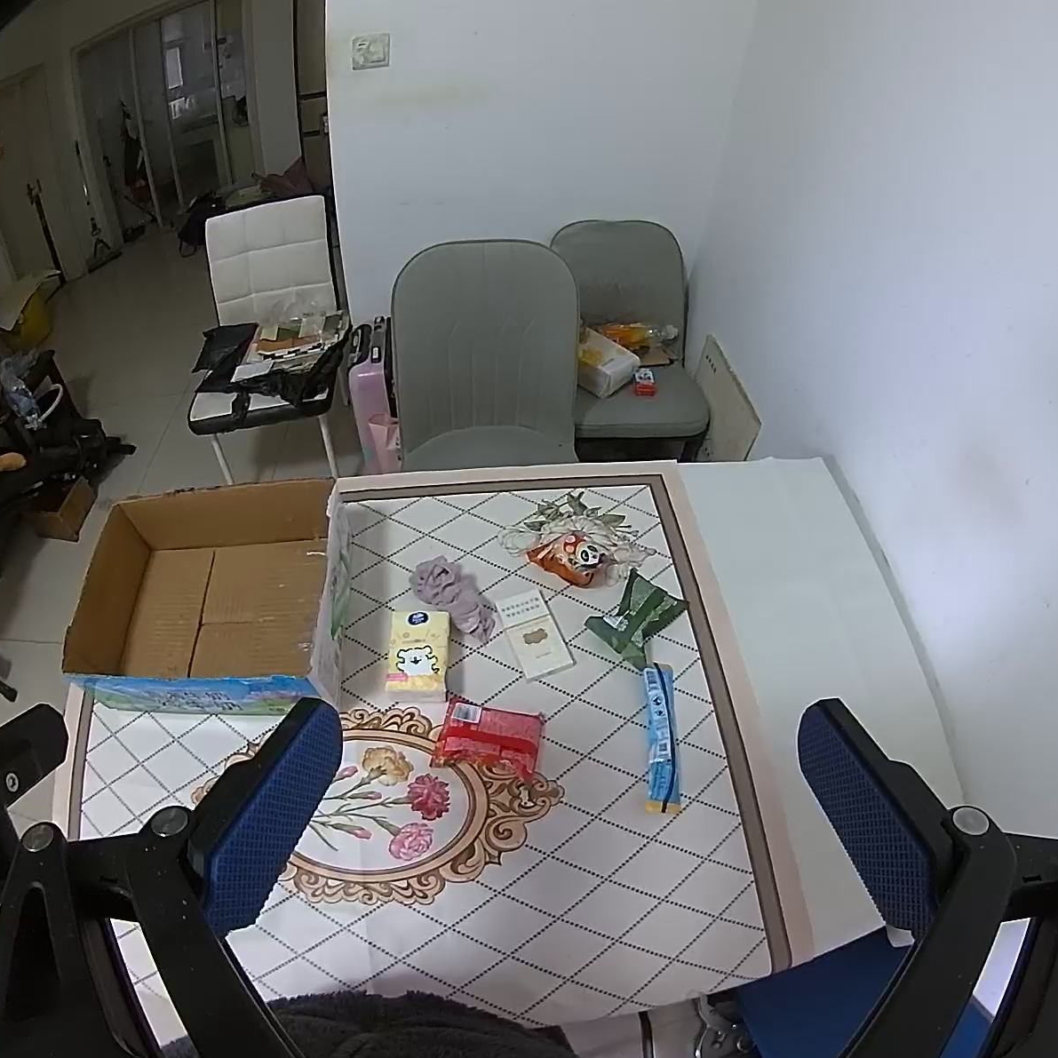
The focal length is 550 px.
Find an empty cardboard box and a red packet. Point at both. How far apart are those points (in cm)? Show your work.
Empty cardboard box: pixel (131, 645), depth ~ 52.9 cm
Red packet: pixel (489, 735), depth ~ 51.7 cm
Gap in the image plane ~ 48.2 cm
Depth gap = 52.9 - 51.7 = 1.2 cm
Total distance = sqrt(gap in the image plane**2 + depth gap**2) = sqrt(48.2**2 + 1.2**2) = 48.2 cm
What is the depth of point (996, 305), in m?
0.461
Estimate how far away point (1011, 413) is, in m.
0.473
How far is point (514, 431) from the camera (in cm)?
120.4
